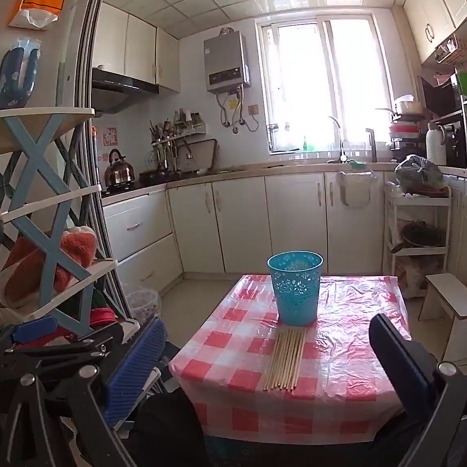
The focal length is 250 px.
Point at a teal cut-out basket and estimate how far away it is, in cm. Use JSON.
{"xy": [295, 272], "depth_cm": 53.4}
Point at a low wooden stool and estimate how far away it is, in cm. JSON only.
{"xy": [446, 294], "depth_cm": 85.4}
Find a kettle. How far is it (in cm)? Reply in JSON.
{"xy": [119, 173], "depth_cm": 145.6}
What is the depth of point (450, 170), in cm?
102.8
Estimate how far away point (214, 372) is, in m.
0.454
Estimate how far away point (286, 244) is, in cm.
160.8
